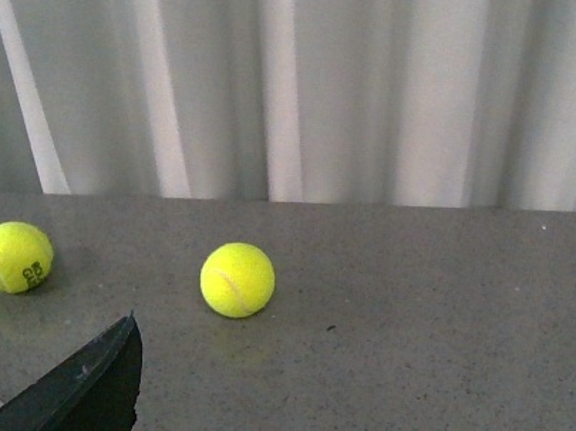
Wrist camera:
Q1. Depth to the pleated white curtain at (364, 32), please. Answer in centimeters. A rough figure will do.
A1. Around 63cm.

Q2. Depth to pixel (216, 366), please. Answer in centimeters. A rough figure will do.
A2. Around 49cm.

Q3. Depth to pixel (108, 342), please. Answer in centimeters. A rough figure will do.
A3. Around 9cm.

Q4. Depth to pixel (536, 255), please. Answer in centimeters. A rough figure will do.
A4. Around 62cm.

